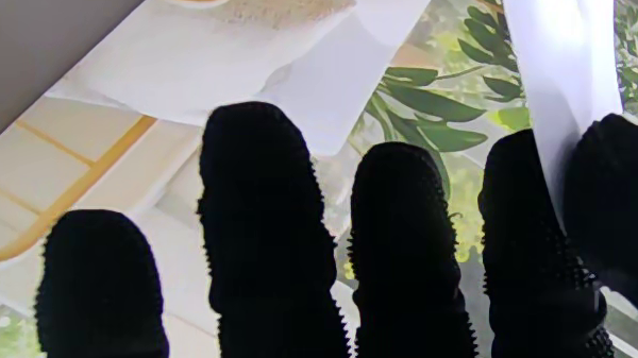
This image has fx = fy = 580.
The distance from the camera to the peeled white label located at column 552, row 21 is 0.09 m.
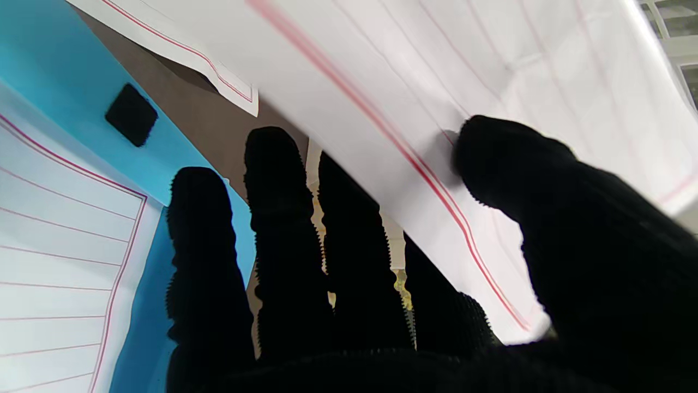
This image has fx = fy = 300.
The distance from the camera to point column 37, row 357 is 0.15 m.
